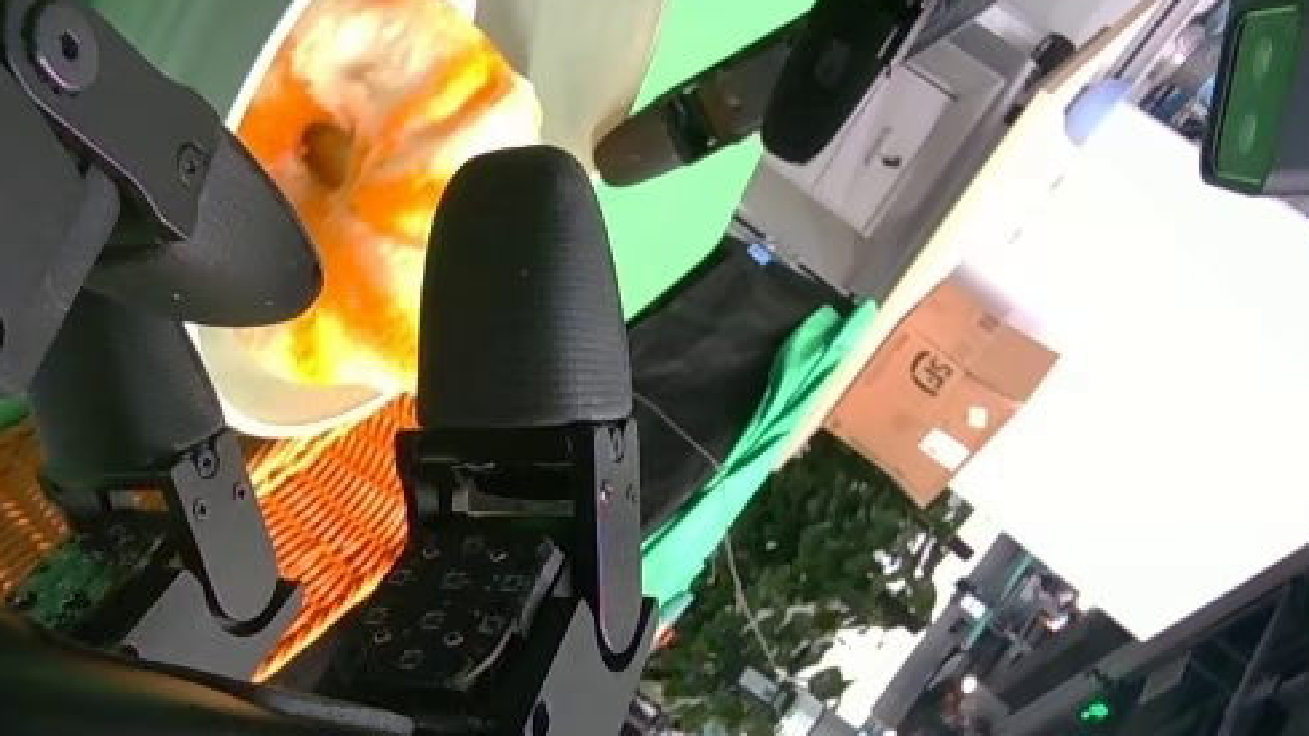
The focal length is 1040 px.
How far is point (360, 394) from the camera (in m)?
0.362
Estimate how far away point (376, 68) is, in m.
0.301
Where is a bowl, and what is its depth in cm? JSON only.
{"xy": [600, 1], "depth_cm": 33.1}
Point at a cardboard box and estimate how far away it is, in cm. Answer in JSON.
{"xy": [951, 373], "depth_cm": 217.2}
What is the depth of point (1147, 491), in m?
2.365
